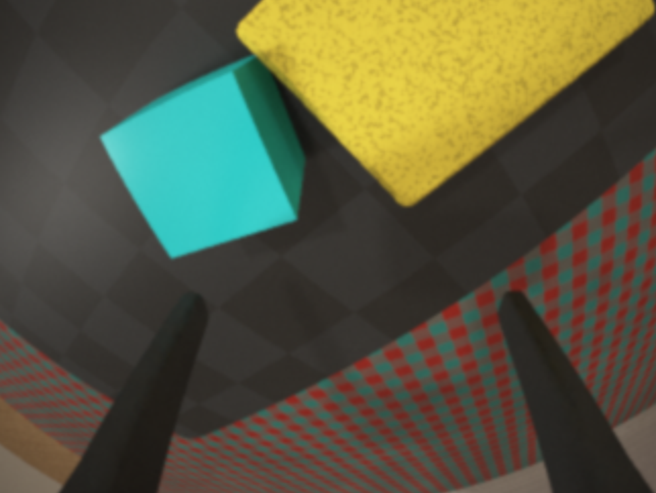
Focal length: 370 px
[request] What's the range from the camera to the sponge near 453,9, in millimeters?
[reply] 71 millimeters
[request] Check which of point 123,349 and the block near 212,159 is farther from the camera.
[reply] Point 123,349
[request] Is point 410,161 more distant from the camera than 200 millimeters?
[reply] No
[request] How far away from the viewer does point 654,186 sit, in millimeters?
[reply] 130 millimeters
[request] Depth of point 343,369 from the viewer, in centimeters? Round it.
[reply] 20 centimeters
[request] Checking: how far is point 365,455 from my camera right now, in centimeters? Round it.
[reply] 27 centimeters
